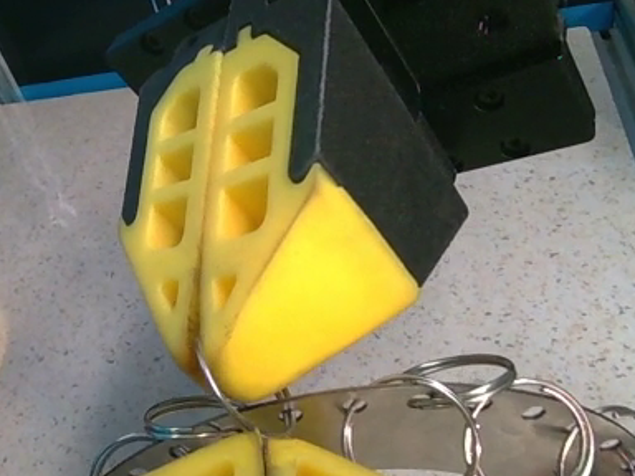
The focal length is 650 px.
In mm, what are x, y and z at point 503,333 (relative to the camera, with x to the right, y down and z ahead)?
(98, 51, 354)

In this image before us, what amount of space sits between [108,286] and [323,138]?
381mm

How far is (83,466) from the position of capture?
0.335 meters

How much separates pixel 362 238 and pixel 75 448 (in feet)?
0.987

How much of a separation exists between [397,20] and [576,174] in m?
0.343

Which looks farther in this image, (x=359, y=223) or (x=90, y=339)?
(x=90, y=339)

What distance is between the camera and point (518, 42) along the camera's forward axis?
5.32 inches

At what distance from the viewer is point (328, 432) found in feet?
0.435

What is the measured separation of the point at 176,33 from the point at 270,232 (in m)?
0.073

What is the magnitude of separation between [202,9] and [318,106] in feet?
0.189

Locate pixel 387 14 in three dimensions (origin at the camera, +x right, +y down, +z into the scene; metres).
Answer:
(0.014, -0.047, 0.137)

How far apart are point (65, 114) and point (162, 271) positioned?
2.141 ft

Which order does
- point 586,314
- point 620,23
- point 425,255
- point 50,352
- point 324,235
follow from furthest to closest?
1. point 620,23
2. point 50,352
3. point 586,314
4. point 425,255
5. point 324,235

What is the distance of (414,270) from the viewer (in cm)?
11.9

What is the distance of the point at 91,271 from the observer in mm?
466

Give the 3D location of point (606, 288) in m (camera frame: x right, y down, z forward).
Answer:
(0.156, 0.027, 0.364)

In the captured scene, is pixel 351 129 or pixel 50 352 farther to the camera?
pixel 50 352

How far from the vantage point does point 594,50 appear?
1.856 ft

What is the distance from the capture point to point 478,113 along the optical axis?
146 millimetres

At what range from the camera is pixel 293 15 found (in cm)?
11.6

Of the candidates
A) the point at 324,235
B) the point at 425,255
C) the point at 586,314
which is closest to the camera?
the point at 324,235

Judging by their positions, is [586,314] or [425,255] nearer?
[425,255]

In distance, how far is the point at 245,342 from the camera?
0.338 feet
